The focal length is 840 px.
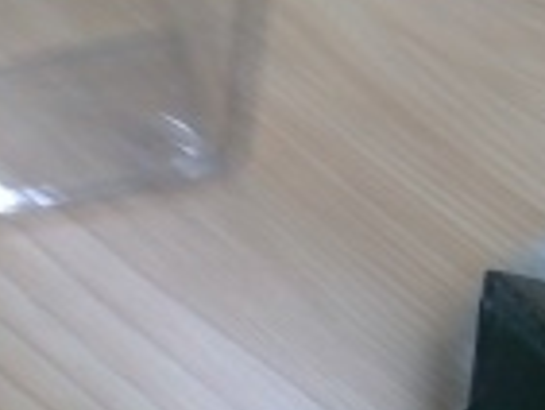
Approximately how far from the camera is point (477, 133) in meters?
0.229

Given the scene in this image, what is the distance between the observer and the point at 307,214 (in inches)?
8.31

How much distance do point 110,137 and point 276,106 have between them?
0.045 metres

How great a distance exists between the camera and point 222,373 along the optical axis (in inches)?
7.37

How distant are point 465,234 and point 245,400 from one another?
0.227ft

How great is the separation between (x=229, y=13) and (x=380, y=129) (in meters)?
0.055

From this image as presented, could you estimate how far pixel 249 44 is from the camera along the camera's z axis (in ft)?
0.779

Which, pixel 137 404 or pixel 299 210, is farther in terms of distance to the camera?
pixel 299 210

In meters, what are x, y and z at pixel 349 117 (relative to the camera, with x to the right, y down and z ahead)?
(0.019, -0.022, 0.228)

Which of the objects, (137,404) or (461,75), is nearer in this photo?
(137,404)

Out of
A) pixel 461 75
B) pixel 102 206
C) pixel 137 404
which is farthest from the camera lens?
pixel 461 75

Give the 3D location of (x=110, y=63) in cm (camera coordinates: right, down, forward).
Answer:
(-4.5, -3.8, 22.9)

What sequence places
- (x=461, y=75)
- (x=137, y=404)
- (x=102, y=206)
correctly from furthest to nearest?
(x=461, y=75) → (x=102, y=206) → (x=137, y=404)

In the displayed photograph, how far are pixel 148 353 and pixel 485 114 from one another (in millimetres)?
110

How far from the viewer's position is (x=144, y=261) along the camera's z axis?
0.655 ft

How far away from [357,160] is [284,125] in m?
0.021

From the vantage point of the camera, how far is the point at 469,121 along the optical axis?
0.231 metres

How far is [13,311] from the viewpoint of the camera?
0.621 feet

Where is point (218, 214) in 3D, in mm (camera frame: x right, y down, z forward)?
(-14, 3, 209)

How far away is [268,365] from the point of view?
0.622 feet

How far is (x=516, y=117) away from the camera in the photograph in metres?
0.233

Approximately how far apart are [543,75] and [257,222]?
0.091 m
